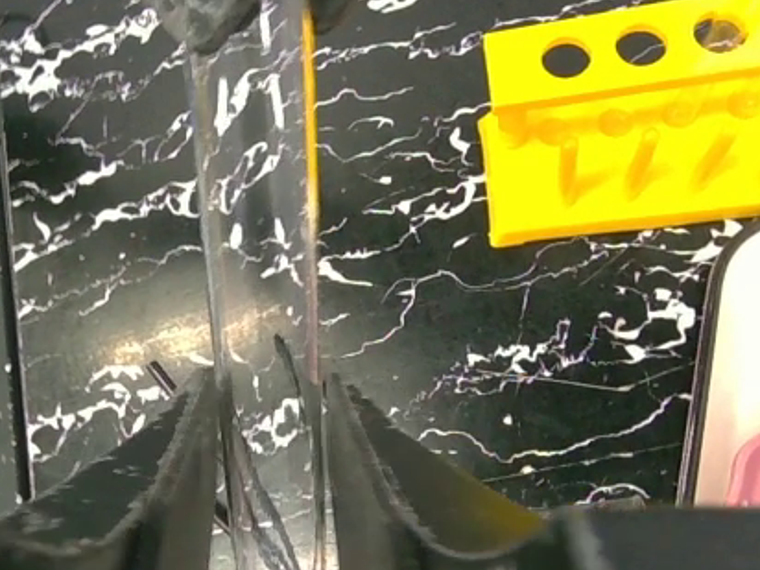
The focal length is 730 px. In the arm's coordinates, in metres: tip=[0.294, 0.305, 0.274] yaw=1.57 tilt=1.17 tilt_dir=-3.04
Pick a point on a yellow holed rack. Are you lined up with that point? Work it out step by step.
Yellow holed rack: at (746, 128)
Spot straight below the gripper: (271, 386)
Gap right in the image ~ 0.191 m
Gap up in the image ~ 0.159 m
Image right, in the arm's axes = (cos(yaw), sin(yaw)) = (cos(1.57), sin(1.57)) = (0.001, 1.000)
Image up, in the arm's axes = (-sin(yaw), cos(yaw)) = (-1.000, 0.001)
Move = gap right * image right + gap up * image up = 0.191 * (0.001, 1.000) + 0.159 * (-1.000, 0.001) = (-0.159, 0.191) m
Target = tip + move = (0.294, 0.305) + (-0.159, 0.191) = (0.135, 0.496) m
Distance to move = sqrt((-0.159)**2 + 0.191**2) = 0.249 m
Lined up (within 0.02 m)? 0.249 >= 0.02, so no
